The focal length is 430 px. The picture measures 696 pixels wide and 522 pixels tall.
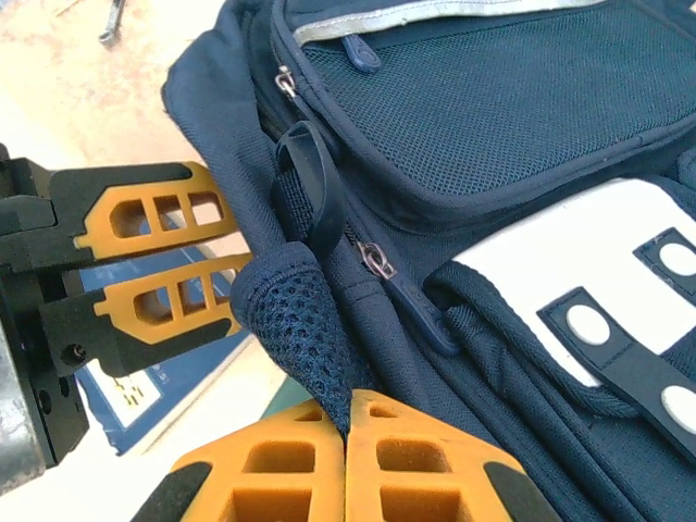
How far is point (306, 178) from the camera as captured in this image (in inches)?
5.62

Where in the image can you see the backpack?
(500, 109)

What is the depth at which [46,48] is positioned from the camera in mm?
453

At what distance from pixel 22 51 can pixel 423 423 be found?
1.940 ft

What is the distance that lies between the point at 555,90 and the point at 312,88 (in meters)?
0.116

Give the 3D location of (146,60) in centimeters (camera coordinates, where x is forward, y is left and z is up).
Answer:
(41.5, 20.1, 19.7)

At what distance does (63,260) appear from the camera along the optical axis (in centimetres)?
11.6

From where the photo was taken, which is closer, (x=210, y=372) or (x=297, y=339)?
(x=297, y=339)

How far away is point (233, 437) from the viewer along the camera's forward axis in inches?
2.80

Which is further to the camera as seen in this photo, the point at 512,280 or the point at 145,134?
the point at 145,134

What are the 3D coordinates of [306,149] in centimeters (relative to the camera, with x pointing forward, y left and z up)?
(14.6, 1.5, 3.8)

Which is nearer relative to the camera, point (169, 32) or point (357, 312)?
point (357, 312)

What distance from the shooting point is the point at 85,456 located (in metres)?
0.295

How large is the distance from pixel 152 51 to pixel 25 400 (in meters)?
0.408

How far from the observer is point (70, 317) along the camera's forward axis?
11.7 centimetres

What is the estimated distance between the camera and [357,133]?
0.164 metres

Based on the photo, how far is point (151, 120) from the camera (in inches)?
15.36

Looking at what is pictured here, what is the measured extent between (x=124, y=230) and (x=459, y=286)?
122mm
